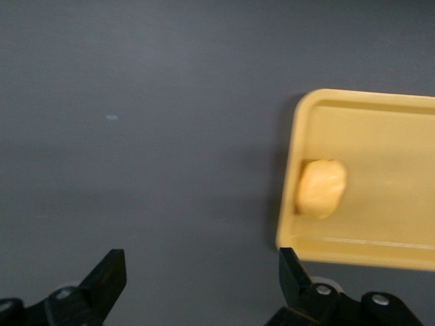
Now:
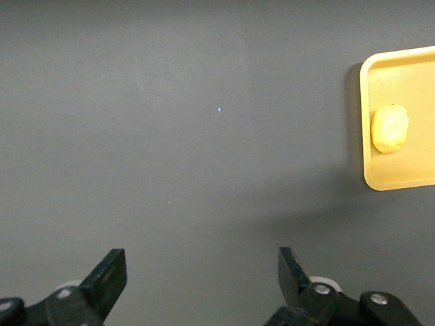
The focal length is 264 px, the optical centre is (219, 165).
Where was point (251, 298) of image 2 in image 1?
out of view
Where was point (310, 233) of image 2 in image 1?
[204, 285]
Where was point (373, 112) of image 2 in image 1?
[306, 162]
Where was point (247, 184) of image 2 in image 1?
[135, 214]
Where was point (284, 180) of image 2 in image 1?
[181, 219]
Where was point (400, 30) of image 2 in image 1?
[368, 60]
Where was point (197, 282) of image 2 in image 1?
hidden
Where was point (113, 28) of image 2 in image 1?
out of view
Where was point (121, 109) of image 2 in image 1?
out of view
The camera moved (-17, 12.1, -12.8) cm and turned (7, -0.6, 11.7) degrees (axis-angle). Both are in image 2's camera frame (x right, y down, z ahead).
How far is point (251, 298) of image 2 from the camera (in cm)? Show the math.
In image 1: out of view, so can't triangulate
Estimated depth ≈ 58.6 cm
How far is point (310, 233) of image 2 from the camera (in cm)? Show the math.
In image 1: (204, 285)
Lens distortion: small
With the camera's turn undone = (204, 285) rotated by (-7, 0.6, -11.7) degrees = (236, 327)
Parallax in y = 327 - 233 = 94 px
Pixels from centre = 327 - 165 = 162 px
Depth = (focal length * move down - pixels from centre * move ahead) / parallax = (264 * 12.1 - 162 * (-12.8)) / 94 = (3194.4 - (-2073.6)) / 94 = 5268 / 94 = 56.0 cm
